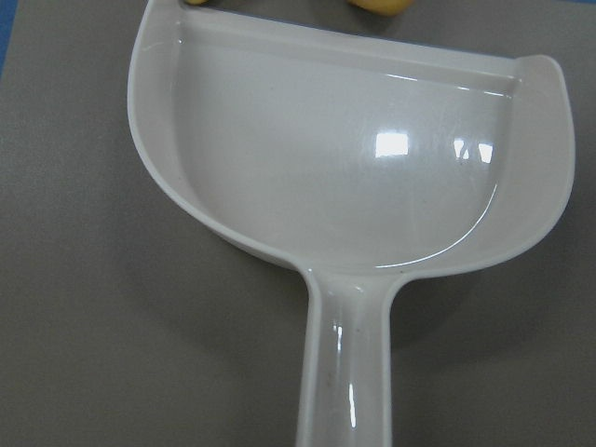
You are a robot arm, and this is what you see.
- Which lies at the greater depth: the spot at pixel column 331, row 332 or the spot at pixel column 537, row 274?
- The spot at pixel column 537, row 274
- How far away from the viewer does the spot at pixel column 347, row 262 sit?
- 0.233 m
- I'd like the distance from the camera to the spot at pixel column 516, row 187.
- 0.246 m
